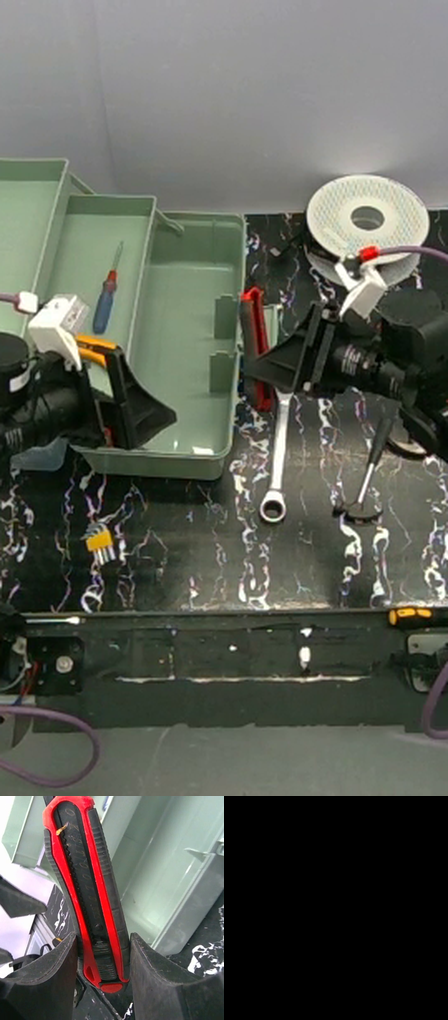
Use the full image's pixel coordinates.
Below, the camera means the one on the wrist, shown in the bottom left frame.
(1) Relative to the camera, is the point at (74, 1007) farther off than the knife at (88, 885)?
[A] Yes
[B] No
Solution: A
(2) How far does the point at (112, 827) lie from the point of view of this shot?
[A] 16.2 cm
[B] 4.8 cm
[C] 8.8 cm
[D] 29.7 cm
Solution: D
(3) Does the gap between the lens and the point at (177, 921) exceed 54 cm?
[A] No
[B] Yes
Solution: A
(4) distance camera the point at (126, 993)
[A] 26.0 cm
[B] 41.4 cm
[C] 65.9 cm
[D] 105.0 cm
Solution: B
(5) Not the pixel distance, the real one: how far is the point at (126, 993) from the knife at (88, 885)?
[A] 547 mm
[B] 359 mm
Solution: B
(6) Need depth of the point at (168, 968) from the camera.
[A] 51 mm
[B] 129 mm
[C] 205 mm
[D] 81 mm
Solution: D
